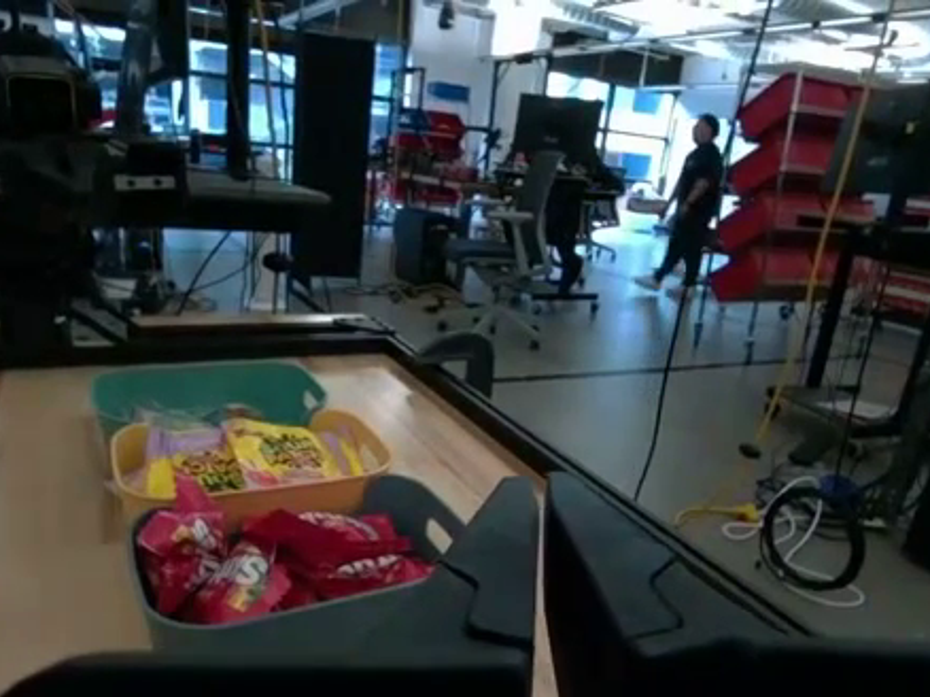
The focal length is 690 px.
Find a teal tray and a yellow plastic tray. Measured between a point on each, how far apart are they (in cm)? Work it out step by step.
Teal tray: at (185, 389), depth ≈ 51.9 cm
Yellow plastic tray: at (332, 496), depth ≈ 38.0 cm
Gap in the image plane ≈ 14.7 cm
Depth gap = 51.9 - 38.0 = 13.9 cm
Straight-line distance = sqrt(gap in the image plane^2 + depth gap^2) = sqrt(14.7^2 + 13.9^2) = 20.2 cm
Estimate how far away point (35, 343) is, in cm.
65.3
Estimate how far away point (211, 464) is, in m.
0.388
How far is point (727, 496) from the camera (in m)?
2.510
